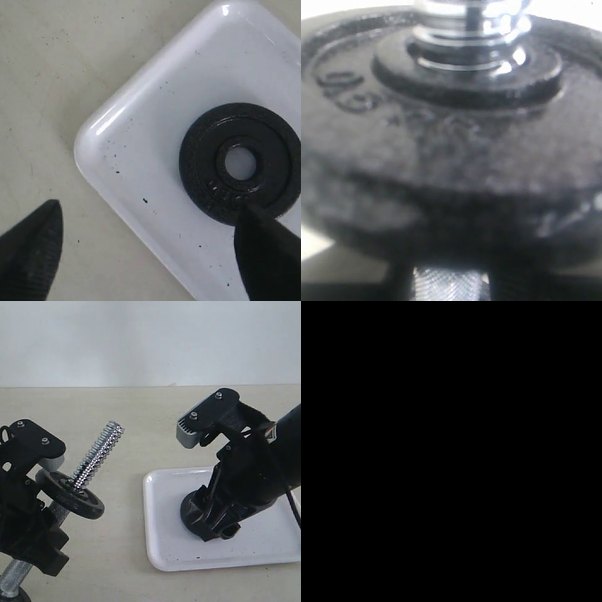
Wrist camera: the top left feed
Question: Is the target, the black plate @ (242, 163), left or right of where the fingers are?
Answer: Right.

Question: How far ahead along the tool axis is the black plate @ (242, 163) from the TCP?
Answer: About 11.8 cm.

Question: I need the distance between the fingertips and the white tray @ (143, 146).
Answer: About 13.0 cm.

